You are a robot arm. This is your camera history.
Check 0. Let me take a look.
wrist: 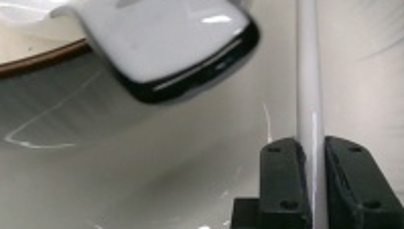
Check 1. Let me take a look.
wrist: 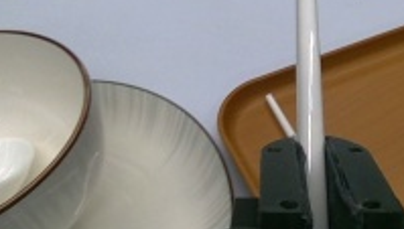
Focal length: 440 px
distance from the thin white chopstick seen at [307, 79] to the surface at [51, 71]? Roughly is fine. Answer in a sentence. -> The thin white chopstick seen at [307, 79] and the surface at [51, 71] sit about 134 millimetres from each other.
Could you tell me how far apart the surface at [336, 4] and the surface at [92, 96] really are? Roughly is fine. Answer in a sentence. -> Measured in 3D, the distance from the surface at [336, 4] to the surface at [92, 96] is 213 millimetres.
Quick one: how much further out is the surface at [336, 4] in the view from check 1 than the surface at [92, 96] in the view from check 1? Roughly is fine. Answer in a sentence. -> Measured from the camera, the surface at [336, 4] in the view from check 1 sits behind the surface at [92, 96] in the view from check 1 by 140 millimetres.
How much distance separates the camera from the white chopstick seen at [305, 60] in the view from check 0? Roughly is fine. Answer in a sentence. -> The white chopstick seen at [305, 60] in the view from check 0 sits 122 millimetres from the camera.
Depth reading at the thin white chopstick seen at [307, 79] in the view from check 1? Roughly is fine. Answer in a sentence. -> The thin white chopstick seen at [307, 79] in the view from check 1 lies at roughly 119 millimetres from the camera.
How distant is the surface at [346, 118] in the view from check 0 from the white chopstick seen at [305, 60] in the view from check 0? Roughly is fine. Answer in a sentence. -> distance from the white chopstick seen at [305, 60] in the view from check 0 to the surface at [346, 118] in the view from check 0 is roughly 27 millimetres
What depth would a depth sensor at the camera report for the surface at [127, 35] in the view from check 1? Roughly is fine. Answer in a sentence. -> The surface at [127, 35] in the view from check 1 sits 328 millimetres from the camera.
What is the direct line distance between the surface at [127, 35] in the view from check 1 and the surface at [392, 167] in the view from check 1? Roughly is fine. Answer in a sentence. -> The direct distance between the surface at [127, 35] in the view from check 1 and the surface at [392, 167] in the view from check 1 works out to 204 millimetres.
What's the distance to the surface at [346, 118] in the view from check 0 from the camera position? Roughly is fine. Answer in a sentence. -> In camera coordinates, the surface at [346, 118] in the view from check 0 has a depth of 135 millimetres.
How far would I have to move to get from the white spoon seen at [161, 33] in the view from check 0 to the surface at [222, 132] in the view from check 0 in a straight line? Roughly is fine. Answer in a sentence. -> In the real scene, the white spoon seen at [161, 33] in the view from check 0 and the surface at [222, 132] in the view from check 0 are separated by 87 millimetres, point to point.
